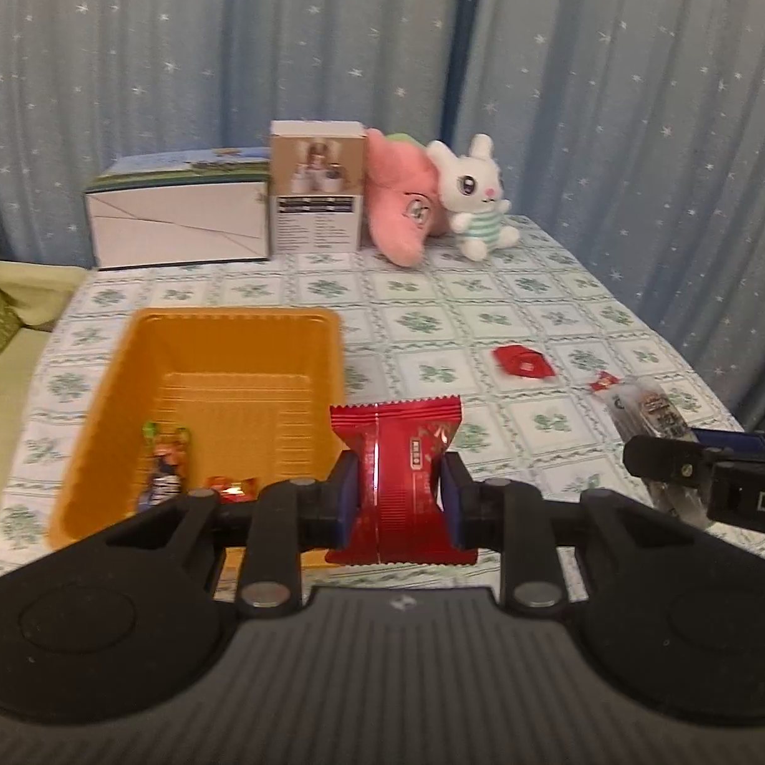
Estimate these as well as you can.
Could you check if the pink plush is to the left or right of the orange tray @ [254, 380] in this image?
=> Right.
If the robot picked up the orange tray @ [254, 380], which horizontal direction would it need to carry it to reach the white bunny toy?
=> Right.
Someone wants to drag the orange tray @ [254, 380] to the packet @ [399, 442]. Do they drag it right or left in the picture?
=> Right.
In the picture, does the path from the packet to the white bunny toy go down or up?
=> Up.
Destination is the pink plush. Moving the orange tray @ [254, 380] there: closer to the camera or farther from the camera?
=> Farther.
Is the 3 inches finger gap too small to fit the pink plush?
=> Yes.
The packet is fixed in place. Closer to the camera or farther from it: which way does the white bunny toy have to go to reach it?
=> Closer.
